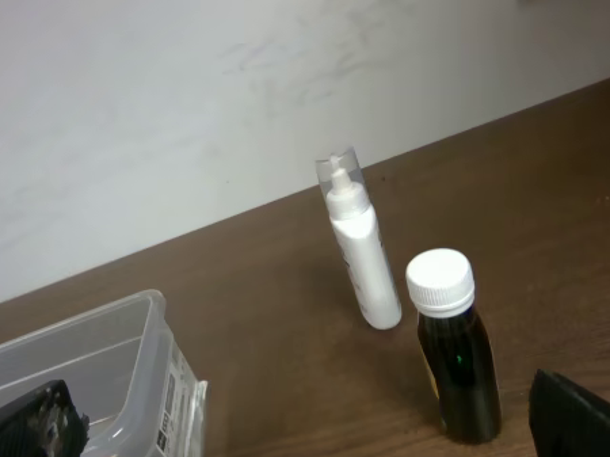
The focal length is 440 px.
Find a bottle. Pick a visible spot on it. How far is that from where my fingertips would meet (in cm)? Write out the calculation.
Where the fingertips would meet: pixel (282, 404), depth ≈ 9.5 cm
Bottle: pixel (452, 331), depth ≈ 20.4 cm
Ahead = object depth - fingertip depth = 20.4 - 9.5 = 10.9 cm
Right of the fingertips ≈ 7.9 cm
Down from the fingertips ≈ 0.7 cm
Straight-line distance = √(ahead² + right² + down²) = √(10.9² + 7.9² + 0.7²) = 13.5 cm
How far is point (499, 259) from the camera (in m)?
0.364
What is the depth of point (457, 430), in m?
0.244
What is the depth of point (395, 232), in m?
0.455
